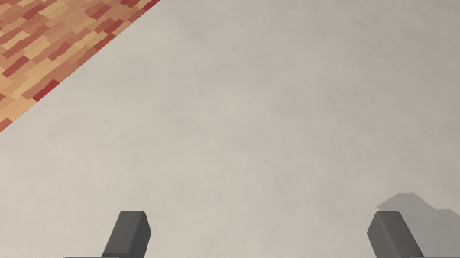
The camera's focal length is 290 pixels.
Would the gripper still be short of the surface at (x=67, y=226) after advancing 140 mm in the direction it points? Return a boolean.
False

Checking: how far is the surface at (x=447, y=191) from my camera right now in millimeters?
Approx. 324 mm

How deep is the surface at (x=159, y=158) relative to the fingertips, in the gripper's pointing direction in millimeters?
Approx. 117 mm

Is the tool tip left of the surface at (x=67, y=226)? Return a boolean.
False

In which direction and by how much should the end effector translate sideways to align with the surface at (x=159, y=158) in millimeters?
86 mm left

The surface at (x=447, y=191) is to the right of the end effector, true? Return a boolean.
True

